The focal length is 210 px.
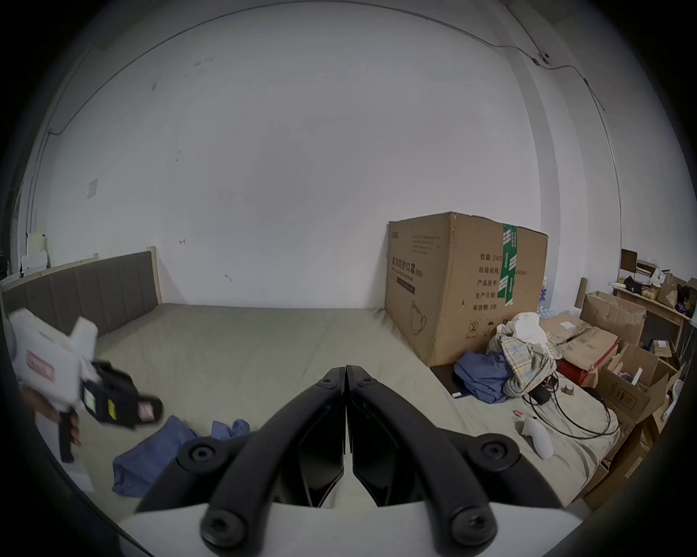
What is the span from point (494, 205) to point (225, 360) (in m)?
1.765

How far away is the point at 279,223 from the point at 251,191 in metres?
0.254

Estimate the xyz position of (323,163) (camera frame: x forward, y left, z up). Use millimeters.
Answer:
(1014, 138, 633)

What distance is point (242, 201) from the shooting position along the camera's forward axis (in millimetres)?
1004

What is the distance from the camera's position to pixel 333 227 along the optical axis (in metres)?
1.098

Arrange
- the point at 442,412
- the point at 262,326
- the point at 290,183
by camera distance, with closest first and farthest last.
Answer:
the point at 442,412, the point at 262,326, the point at 290,183

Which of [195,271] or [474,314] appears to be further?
[195,271]

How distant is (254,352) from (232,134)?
120.0 centimetres

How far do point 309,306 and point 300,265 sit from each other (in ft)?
0.817

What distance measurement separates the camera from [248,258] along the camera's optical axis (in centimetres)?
107.5

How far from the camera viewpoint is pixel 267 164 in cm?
97.7

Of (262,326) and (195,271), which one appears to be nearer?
(262,326)

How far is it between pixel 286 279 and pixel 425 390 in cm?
89.6

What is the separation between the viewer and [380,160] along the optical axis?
1041 millimetres

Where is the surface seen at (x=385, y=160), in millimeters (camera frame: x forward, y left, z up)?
(1042, -211, 675)

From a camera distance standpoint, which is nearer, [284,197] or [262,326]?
[262,326]

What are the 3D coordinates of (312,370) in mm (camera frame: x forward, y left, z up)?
(596, 114, -283)

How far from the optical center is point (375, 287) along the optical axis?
47.19 inches

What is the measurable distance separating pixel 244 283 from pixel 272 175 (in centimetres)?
63.2

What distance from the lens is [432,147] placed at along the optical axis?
1044 millimetres

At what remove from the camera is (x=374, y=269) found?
46.25 inches

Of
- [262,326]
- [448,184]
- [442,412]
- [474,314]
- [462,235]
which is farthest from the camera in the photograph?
[448,184]

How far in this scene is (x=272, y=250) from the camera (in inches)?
42.66
